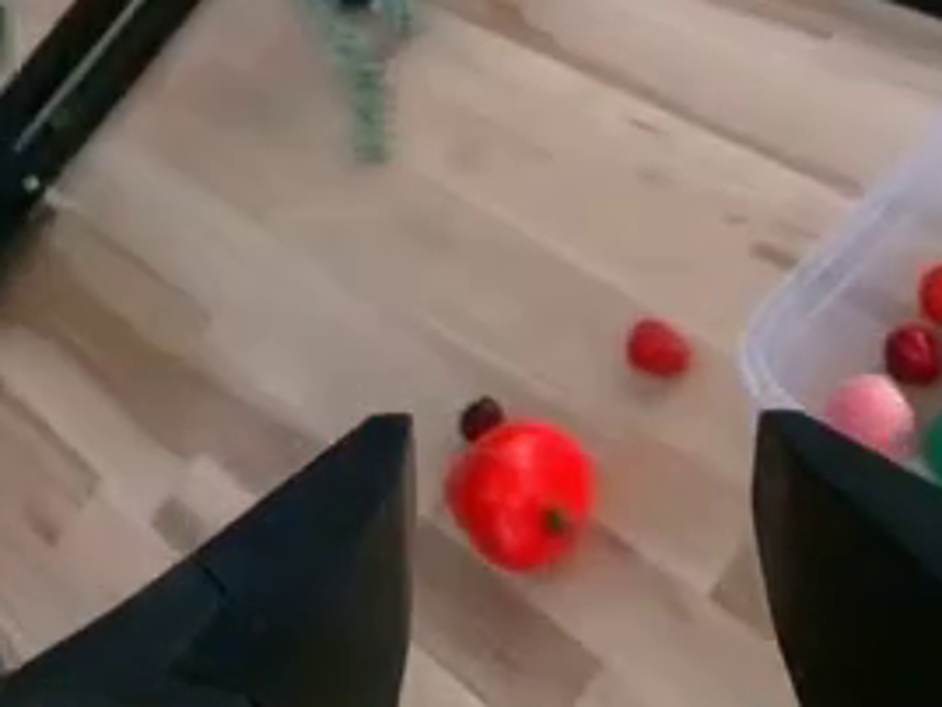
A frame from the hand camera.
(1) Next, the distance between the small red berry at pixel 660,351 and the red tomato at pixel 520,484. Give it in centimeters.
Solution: 8.5 cm
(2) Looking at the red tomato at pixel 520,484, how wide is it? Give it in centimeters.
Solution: 5.7 cm
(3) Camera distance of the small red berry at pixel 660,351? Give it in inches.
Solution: 19.0 in
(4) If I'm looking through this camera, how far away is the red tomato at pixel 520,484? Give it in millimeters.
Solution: 446 mm
